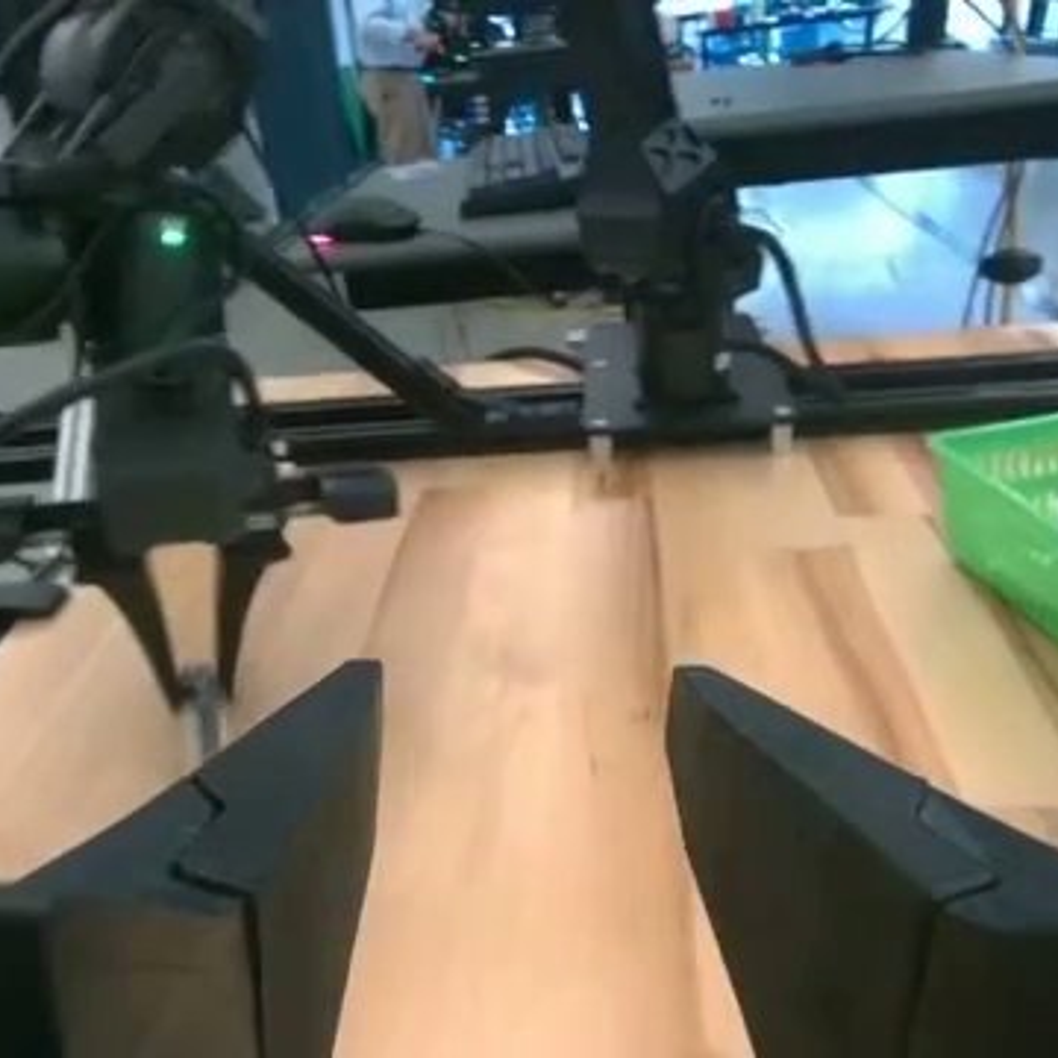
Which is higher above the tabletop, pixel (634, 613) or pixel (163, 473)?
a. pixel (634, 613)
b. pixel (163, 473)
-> b. pixel (163, 473)
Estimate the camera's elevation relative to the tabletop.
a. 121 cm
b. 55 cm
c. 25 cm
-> c. 25 cm
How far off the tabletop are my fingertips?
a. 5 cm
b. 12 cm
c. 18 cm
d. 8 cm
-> c. 18 cm
